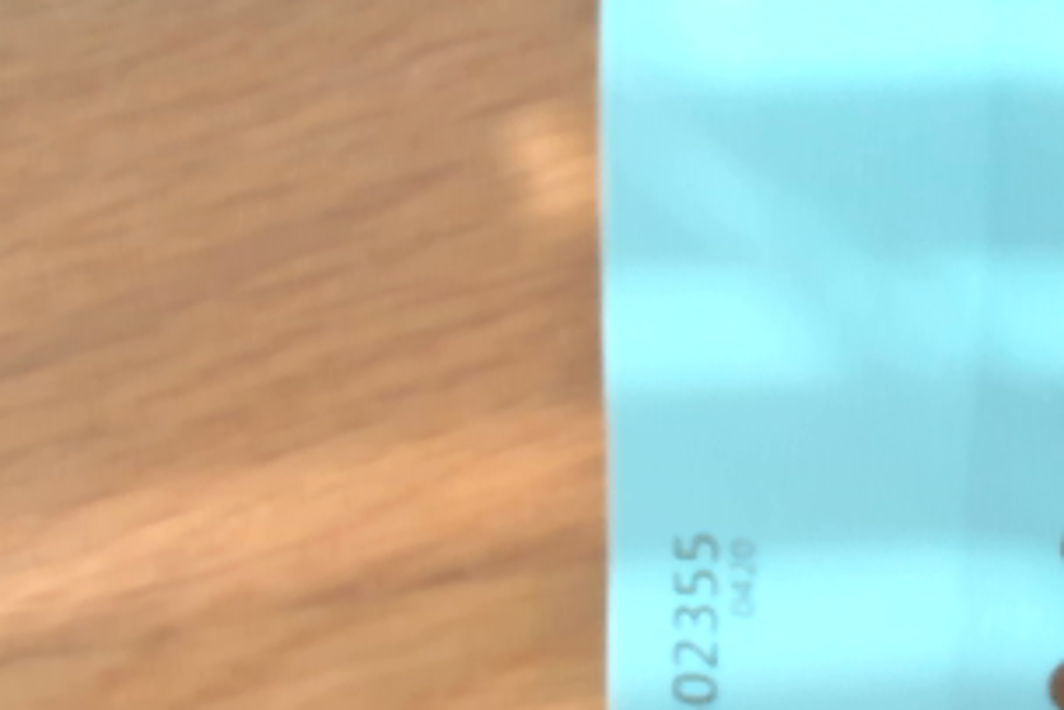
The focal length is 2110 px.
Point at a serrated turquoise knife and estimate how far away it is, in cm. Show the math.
Pixel: (852, 71)
Edge pixels: (613, 538), (1061, 553)
Size in the image = √((1061 − 613)² + (553 − 538)²) = 448 px
Physical size ≈ 3.2 cm
Distance from the camera = focal length × physical size / size in the image = 2110 × 3.2 / 448 = 15.1 cm
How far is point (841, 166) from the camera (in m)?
0.157
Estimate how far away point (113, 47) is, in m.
0.160
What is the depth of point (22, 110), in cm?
16.0
